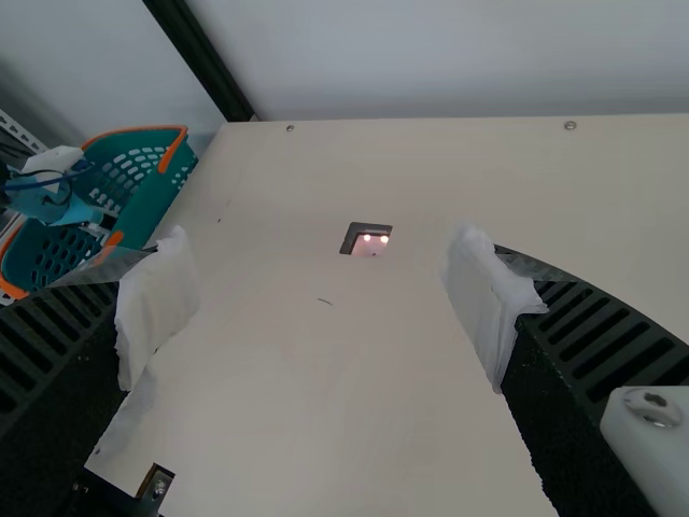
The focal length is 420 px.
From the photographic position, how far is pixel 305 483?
42.8 centimetres

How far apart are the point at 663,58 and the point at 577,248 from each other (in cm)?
26.4

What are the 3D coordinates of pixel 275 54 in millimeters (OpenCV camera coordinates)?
(-118, -339, 700)

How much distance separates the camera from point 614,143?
49.9cm

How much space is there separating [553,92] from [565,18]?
100 millimetres

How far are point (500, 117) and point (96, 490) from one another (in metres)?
0.708

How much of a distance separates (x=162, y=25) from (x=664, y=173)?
0.741 meters

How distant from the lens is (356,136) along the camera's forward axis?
667mm

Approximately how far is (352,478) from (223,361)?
0.221m

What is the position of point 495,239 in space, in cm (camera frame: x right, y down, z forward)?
(17.5, -2.1, 49.2)

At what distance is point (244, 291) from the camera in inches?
22.96

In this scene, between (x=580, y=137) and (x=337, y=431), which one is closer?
(x=337, y=431)

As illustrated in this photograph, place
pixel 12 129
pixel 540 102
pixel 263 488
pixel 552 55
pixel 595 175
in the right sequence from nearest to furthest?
pixel 263 488, pixel 595 175, pixel 552 55, pixel 540 102, pixel 12 129

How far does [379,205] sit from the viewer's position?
0.579m

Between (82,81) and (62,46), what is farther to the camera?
(82,81)

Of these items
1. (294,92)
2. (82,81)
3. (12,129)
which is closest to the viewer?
(294,92)

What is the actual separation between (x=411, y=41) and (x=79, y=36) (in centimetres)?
67.2

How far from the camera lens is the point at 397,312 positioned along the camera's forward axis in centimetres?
48.8

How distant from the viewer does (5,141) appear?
42.56 inches

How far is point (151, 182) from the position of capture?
0.695 m

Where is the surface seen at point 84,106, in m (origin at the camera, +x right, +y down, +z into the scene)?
(-0.655, -0.380, 1.048)

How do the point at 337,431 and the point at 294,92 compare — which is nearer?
the point at 337,431

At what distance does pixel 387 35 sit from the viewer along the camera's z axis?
1.960ft
